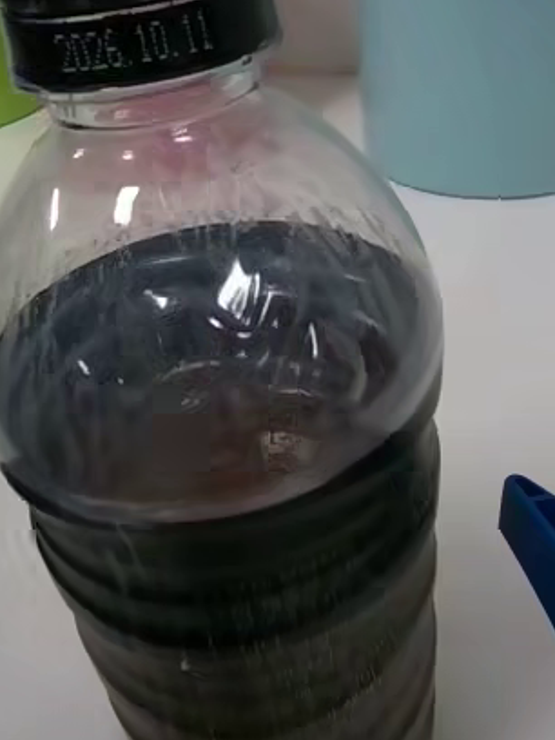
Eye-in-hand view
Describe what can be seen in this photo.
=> A clear plastic bottle with a black cap stands on a white surface, partly filled with dark liquid. A light blue object is behind it, and part of a dark blue object shows at the right edge. A bit of something green is visible at the upper left.
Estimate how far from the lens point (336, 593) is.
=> 10.2 cm
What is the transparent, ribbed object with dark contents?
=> A plastic bottle
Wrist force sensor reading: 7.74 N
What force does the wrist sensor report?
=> 7.74 N
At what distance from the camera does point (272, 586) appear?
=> 9.6 cm
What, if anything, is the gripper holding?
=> No gripper is clearly seen holding anything
